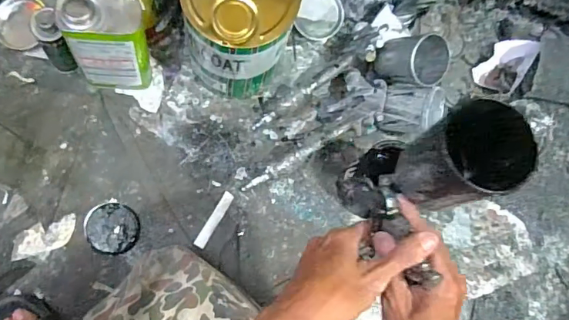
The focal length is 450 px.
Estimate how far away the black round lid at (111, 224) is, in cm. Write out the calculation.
Endpoints: (83, 228), (140, 228)
Actual size ≈ 9.5 cm
Size in pixels = 140 - 83 = 57 px
Distance from the camera = focal length * actual size / size in pixels = 450 * 9.5 / 57 = 75.0 cm
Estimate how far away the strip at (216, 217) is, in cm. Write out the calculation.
Endpoints: (231, 193), (197, 248)
Actual size ≈ 10.9 cm
Size in pixels = sqrt((231 - 197)^2 + (248 - 193)^2) = 65 px
Distance from the camera = focal length * actual size / size in pixels = 450 * 10.9 / 65 = 75.5 cm
